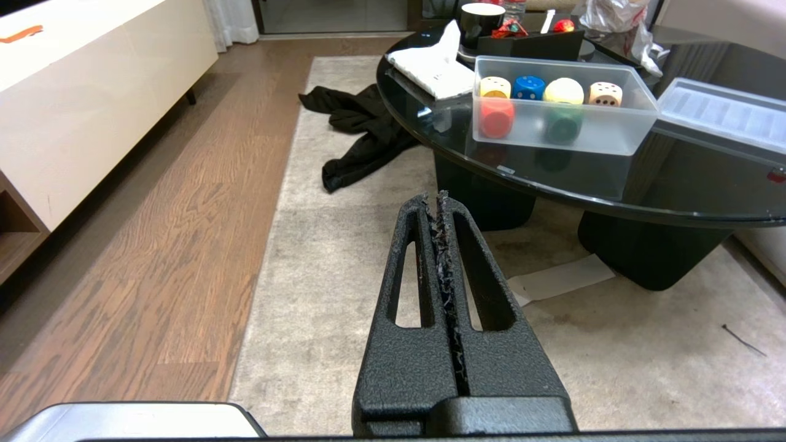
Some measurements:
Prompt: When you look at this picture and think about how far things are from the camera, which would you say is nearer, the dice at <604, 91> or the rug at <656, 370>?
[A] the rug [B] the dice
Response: [B] the dice

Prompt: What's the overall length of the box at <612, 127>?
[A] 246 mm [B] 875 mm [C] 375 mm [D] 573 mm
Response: [A] 246 mm

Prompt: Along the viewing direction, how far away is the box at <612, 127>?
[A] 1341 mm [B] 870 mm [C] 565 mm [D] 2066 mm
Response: [C] 565 mm

